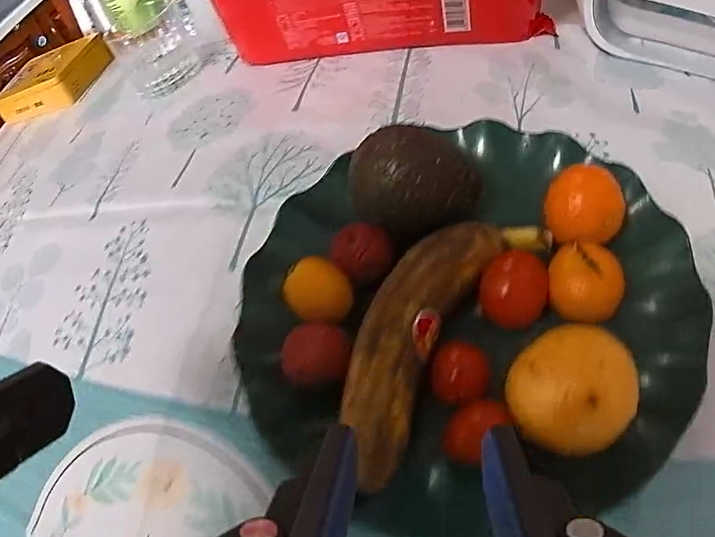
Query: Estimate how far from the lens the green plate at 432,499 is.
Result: 198 mm
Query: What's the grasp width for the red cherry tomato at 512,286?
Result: 32 mm
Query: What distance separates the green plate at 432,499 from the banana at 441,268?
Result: 103 mm
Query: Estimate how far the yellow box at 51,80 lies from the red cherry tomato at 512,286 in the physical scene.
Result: 591 mm
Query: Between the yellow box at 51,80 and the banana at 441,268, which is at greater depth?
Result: the yellow box
